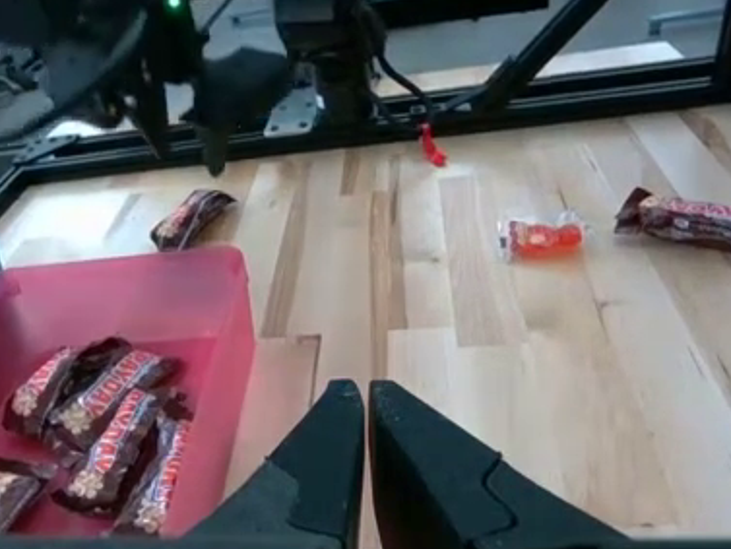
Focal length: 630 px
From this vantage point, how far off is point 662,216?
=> 44.9 centimetres
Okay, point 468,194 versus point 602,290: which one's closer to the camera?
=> point 602,290
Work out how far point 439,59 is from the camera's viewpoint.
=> 95.2 centimetres
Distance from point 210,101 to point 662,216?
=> 31.2 centimetres
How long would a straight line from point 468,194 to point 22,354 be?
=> 37.1 centimetres
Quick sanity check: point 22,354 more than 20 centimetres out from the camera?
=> yes
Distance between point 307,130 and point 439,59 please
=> 39.0 centimetres
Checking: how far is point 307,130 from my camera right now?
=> 64.4 centimetres
